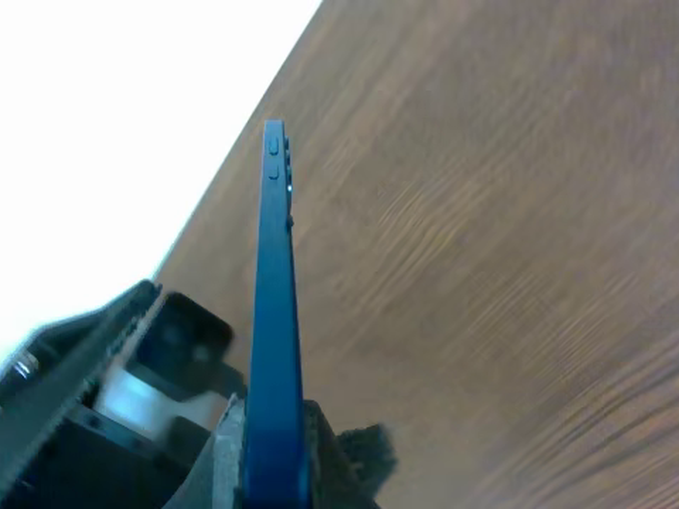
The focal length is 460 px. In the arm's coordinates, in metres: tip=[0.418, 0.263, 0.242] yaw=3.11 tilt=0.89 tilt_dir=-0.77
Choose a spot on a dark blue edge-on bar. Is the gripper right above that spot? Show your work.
Dark blue edge-on bar: at (276, 457)
Spot straight below the gripper: (558, 349)
Gap right in the picture ≈ 0.017 m (measured in the arm's xy plane; from this camera angle, the point appears left of the landing spot)
Gap up in the picture ≈ 0.001 m
Picture right, in the arm's axes = (cos(yaw), sin(yaw)) = (cos(3.11), sin(3.11)) = (-1.000, 0.032)
Picture up, in the arm's axes = (-sin(yaw), cos(yaw)) = (-0.032, -1.000)
Move = gap right · picture right + gap up · picture up = 0.017 · (-1.000, 0.032) + 0.001 · (-0.032, -1.000) = (-0.017, 0.000) m
Target = tip + move = (0.418, 0.263) + (-0.017, 0.000) = (0.401, 0.263) m
Distance to move = √((-0.017)² + 0.000²) = 0.017 m
Lined up (within 0.02 m)? 0.017 < 0.02, so yes
